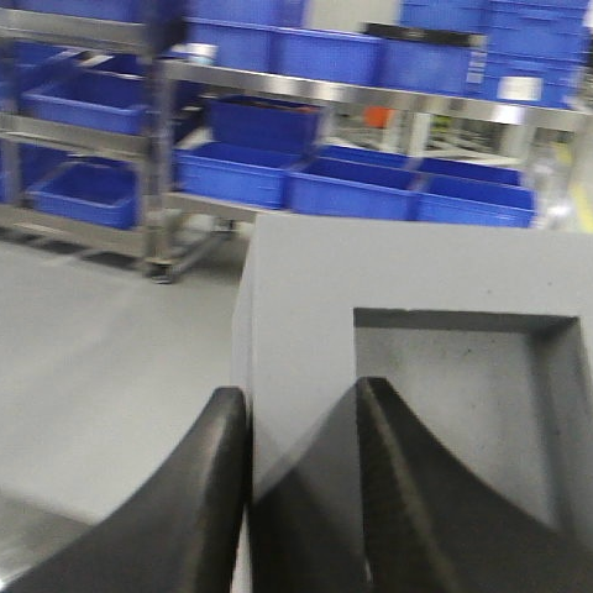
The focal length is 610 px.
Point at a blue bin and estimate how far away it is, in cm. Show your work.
Pixel: (330, 188)
Edge pixels: (290, 185), (414, 193)
Apparent span = sqrt((414 - 290)^2 + (193 - 185)^2) = 124 px
Actual span: about 46.6 cm
Distance from the camera = focal length * actual span / apparent span = 610 * 46.6 / 124 = 229.2 cm
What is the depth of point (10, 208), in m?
2.658
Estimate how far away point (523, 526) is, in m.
0.071
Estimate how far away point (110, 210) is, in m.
2.498
